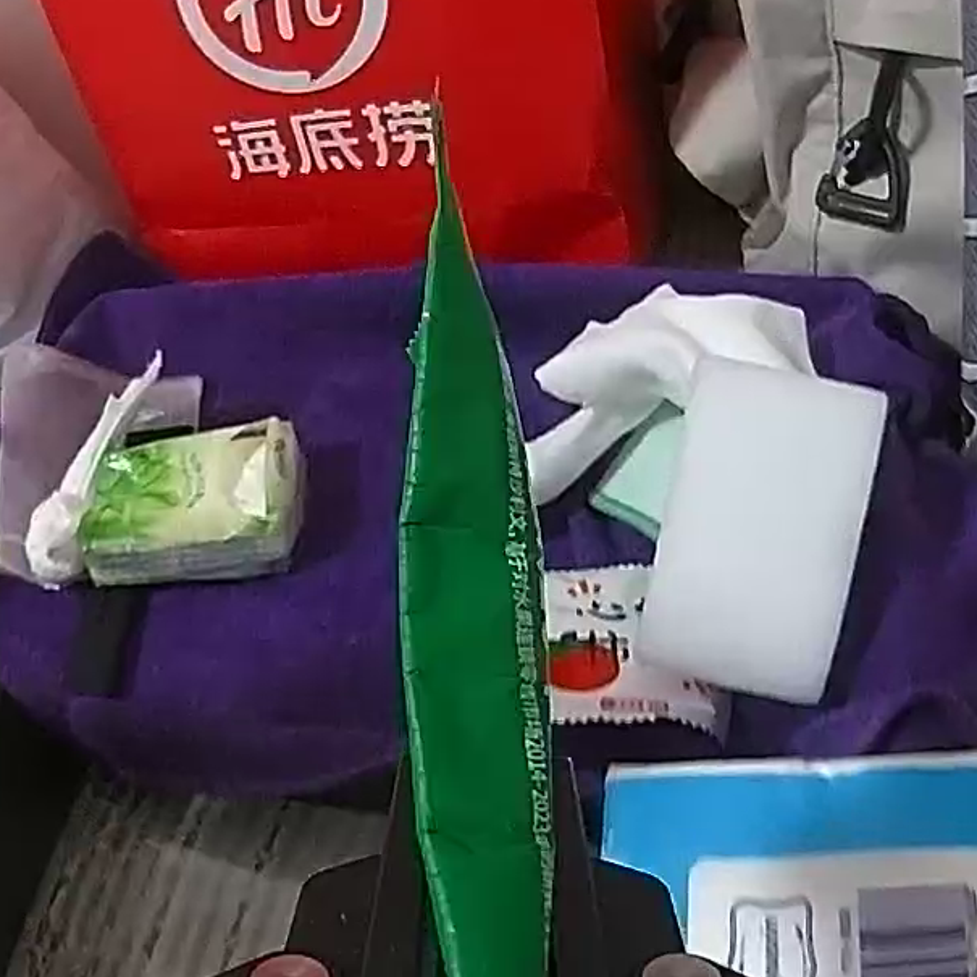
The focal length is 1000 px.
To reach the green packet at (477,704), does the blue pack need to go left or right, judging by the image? Left
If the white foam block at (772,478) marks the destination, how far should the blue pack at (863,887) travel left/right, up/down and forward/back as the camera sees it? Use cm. Left 0.4 cm, up 8.2 cm, forward 6.0 cm
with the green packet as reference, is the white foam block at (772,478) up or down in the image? Up
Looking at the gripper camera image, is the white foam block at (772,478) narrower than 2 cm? No
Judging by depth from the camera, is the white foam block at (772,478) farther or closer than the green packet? Farther
